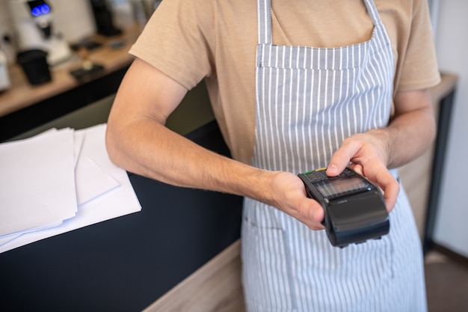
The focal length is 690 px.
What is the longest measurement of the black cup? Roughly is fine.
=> approximately 0.1 m
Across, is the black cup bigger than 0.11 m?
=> no
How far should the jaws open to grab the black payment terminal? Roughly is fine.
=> approximately 0.1 m
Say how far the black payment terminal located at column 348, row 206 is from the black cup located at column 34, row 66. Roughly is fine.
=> approximately 1.3 m
